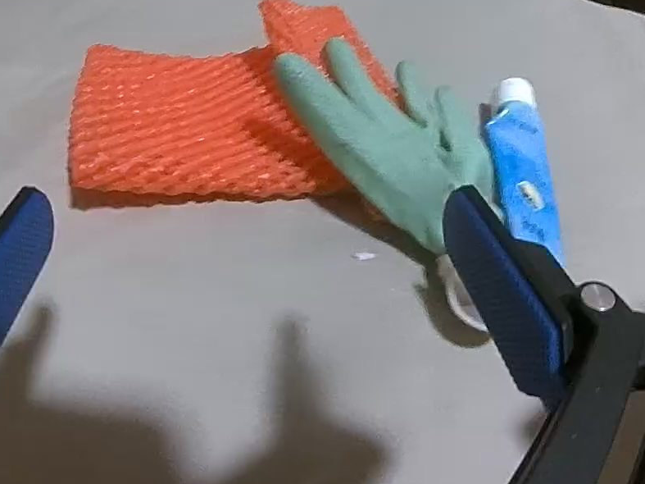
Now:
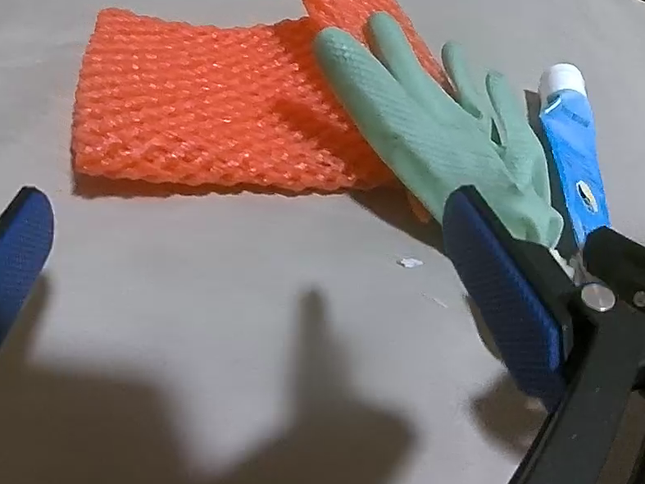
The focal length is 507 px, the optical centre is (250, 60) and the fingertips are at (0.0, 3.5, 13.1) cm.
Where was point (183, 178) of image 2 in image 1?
[164, 189]
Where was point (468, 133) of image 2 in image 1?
[413, 141]
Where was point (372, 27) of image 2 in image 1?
[328, 51]
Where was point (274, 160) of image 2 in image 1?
[243, 171]
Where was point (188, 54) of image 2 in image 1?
[167, 82]
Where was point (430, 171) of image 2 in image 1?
[378, 176]
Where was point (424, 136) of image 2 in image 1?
[371, 145]
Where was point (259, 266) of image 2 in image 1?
[232, 262]
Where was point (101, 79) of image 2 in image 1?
[91, 107]
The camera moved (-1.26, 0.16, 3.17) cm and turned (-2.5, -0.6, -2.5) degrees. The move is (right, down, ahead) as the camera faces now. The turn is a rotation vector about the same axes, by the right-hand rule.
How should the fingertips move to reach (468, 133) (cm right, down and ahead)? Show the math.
In image 1: (413, 141)
Lens distortion: too large to triangulate
Depth by eye: about 18.4 cm
Right of the camera: about 8.5 cm
Down from the camera: about 2.9 cm
From the fingertips = (right, down, depth) - fingertips = (8.5, 2.9, 18.4) - (0.0, 3.5, 13.1) = (8.5, -0.6, 5.3) cm
Between the fingers? no
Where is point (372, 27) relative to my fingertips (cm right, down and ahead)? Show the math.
In image 1: (328, 51)
Lens distortion: small
Without the rotation = (328, 51) rotated by (2.5, 0.6, 2.5) degrees = (334, 32)
Parallax in x = 334 - 372 = -38 px
Pixels from centre = 334 - 250 = 84 px
Depth = (focal length * move right - pixels from centre * move ahead) / parallax = (507 * (-1.26) - 84 * 3.17) / (-38) = (-638.82 - 266.28) / (-38) = -905.1 / (-38) = 23.8 cm
Right of the camera: about 5.9 cm
Down from the camera: about -1.6 cm
From the fingertips = (right, down, depth) - fingertips = (5.9, -1.6, 23.8) - (0.0, 3.5, 13.1) = (5.9, -5.1, 10.7) cm
Between the fingers? no
